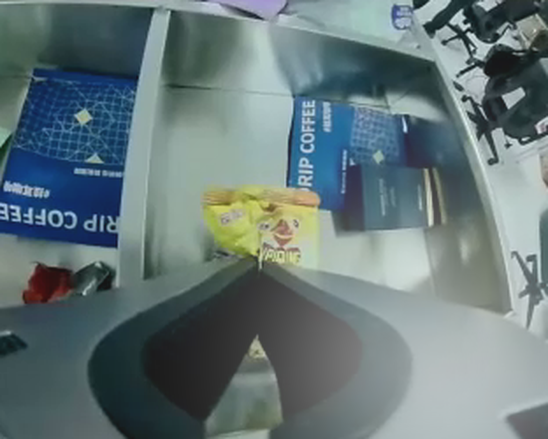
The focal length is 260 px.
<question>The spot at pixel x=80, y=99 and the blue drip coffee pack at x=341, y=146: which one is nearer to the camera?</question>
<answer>The spot at pixel x=80, y=99 sits closer.</answer>
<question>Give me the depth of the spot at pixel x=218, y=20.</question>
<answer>About 4.9in from the camera.</answer>
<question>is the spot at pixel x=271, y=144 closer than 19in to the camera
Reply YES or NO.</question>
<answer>YES</answer>
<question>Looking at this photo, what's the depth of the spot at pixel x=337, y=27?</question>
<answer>The camera is 5.8in from the spot at pixel x=337, y=27.</answer>
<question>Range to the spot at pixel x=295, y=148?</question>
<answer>The camera is 8.0in from the spot at pixel x=295, y=148.</answer>
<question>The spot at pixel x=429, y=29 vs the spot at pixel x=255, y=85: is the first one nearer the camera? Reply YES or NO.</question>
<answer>NO</answer>
